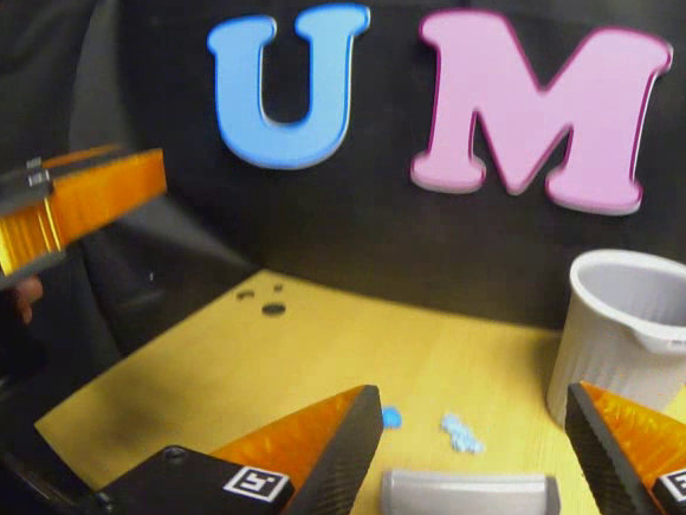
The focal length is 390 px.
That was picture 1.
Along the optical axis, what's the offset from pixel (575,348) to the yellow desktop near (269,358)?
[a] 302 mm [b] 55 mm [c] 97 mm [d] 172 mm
[a] 302 mm
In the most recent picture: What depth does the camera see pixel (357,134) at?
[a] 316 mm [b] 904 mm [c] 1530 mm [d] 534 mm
[d] 534 mm
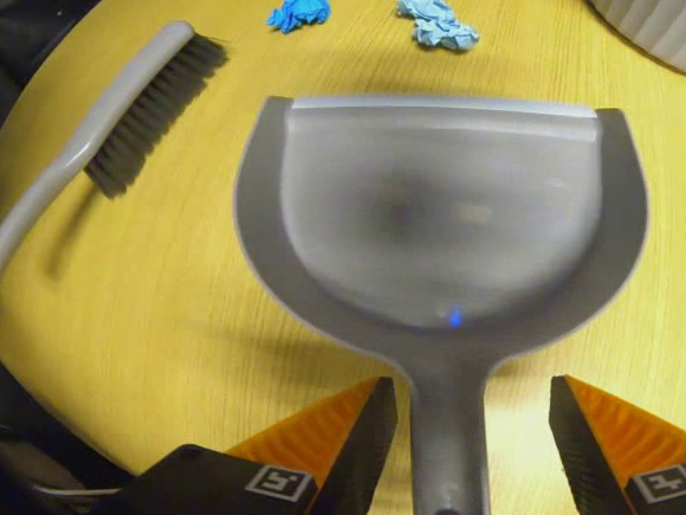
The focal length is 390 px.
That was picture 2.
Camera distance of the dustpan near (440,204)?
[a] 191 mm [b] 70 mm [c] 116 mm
[a] 191 mm
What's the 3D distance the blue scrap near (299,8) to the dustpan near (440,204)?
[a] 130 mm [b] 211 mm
[b] 211 mm
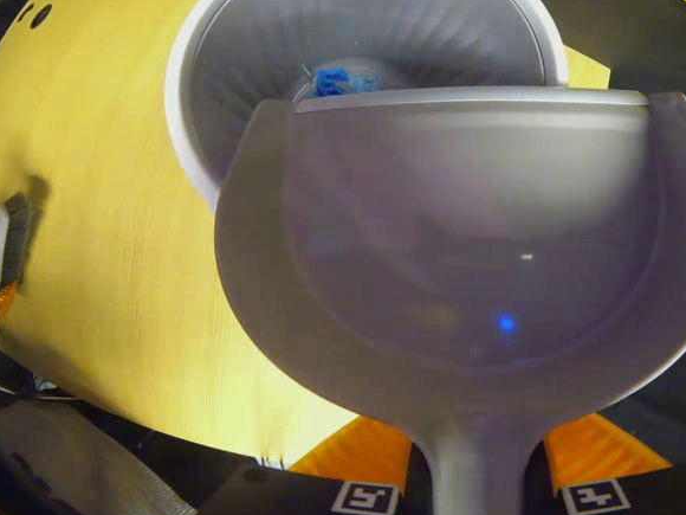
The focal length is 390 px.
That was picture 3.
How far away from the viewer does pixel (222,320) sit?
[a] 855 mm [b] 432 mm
[b] 432 mm
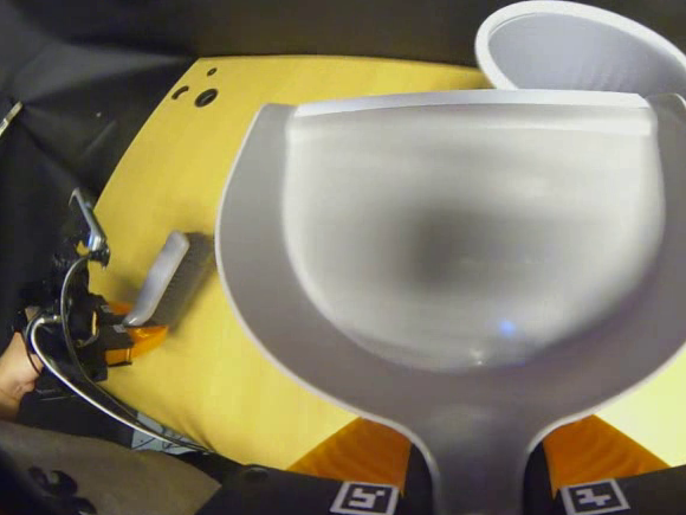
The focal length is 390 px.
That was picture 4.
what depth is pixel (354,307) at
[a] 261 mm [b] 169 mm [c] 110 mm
[b] 169 mm
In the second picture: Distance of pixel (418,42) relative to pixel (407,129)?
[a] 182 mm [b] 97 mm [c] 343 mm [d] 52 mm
[b] 97 mm
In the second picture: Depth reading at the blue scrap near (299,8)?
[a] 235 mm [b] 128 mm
[a] 235 mm
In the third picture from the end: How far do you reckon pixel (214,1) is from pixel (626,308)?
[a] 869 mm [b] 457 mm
[b] 457 mm
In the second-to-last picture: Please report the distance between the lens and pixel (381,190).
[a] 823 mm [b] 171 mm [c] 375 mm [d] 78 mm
[b] 171 mm
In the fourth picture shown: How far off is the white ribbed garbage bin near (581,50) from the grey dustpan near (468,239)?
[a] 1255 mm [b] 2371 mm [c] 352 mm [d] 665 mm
[c] 352 mm
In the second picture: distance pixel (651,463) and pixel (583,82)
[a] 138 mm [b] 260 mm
[b] 260 mm
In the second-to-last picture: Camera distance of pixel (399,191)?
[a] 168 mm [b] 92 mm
[a] 168 mm
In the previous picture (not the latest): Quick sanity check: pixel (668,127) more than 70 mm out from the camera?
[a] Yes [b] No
[a] Yes
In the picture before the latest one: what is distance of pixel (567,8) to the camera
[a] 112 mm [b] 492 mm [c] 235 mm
[c] 235 mm
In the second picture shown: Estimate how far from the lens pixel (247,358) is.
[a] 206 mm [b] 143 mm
[a] 206 mm
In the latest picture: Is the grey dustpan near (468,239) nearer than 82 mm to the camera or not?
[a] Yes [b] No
[b] No
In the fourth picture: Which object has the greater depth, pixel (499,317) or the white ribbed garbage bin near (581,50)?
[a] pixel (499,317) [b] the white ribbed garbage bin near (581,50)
[b] the white ribbed garbage bin near (581,50)
